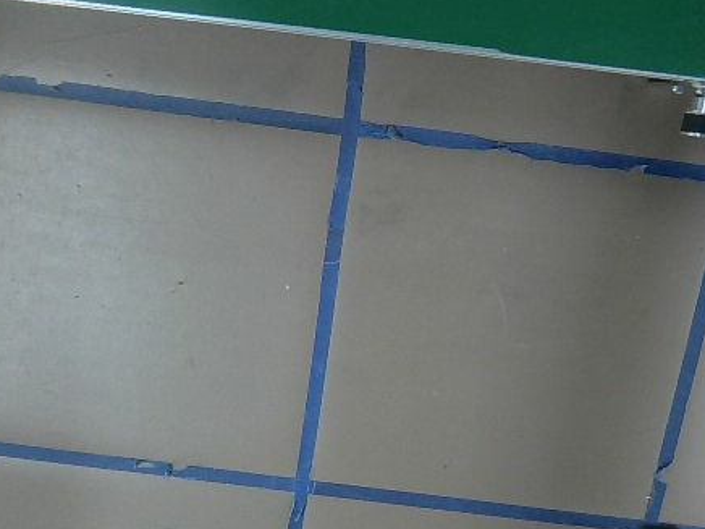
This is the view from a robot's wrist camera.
camera to the spot at (439, 175) distance pls
I need it in inches.

~17.9 inches

The spot at (296, 481) and the spot at (265, 500): distance, in inches?

~1.0 inches

Is the spot at (99, 125) more distant from the camera than 30 inches?

No

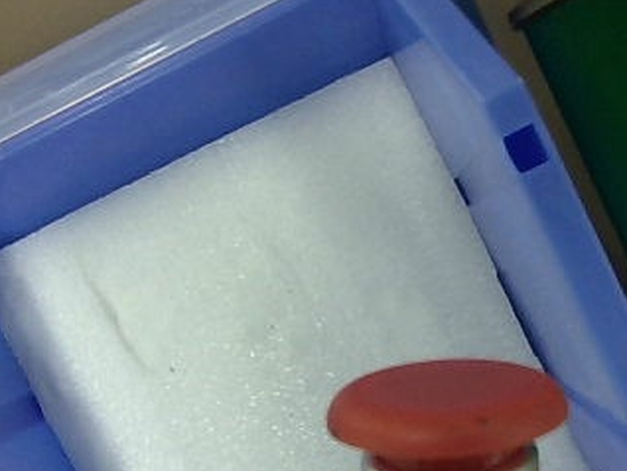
camera to the spot at (308, 404) distance pls
I need it in inches.

~13.3 inches

The spot at (539, 227) and the spot at (127, 343): distance, in inches?

~6.9 inches

Is the spot at (509, 87) more distant from the camera than 6 inches?

Yes

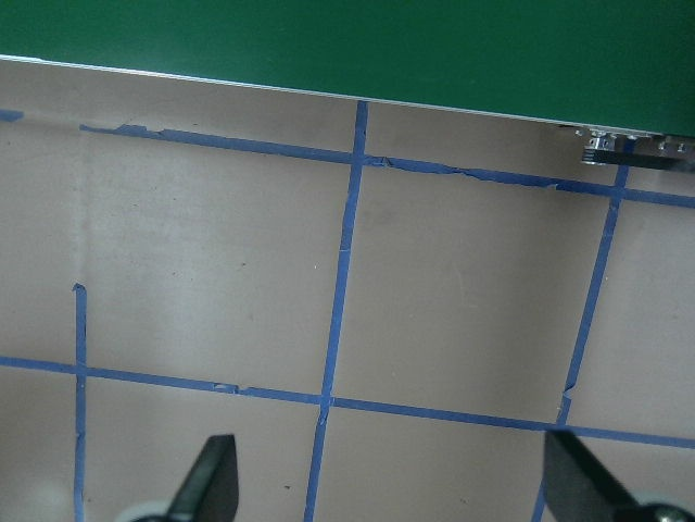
camera to the spot at (671, 404) distance pls
I need it in inches.

~19.4 inches

The spot at (118, 185) and the spot at (671, 404): distance, in inches?

~22.4 inches

Is the spot at (241, 313) more distant from the camera than 9.9 inches?

Yes

